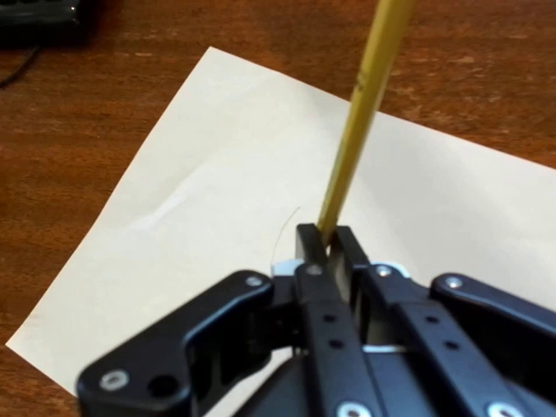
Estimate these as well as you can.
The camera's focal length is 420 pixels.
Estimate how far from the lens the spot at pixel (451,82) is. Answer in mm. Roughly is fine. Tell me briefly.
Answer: It's 262 millimeters away.
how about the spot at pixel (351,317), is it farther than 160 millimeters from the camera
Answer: No.
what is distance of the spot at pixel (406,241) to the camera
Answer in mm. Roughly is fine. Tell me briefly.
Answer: 226 millimeters from the camera.
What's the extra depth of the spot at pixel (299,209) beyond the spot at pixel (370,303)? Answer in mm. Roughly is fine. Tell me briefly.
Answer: Depth difference is 115 millimeters.
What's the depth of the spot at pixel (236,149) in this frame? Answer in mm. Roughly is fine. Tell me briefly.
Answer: The spot at pixel (236,149) sits about 260 millimeters away.
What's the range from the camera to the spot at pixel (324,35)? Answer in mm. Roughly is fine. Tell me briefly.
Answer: Roughly 288 millimeters from the viewpoint.
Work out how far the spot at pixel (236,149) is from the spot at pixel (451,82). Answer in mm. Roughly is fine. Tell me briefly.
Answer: Approximately 134 millimeters.
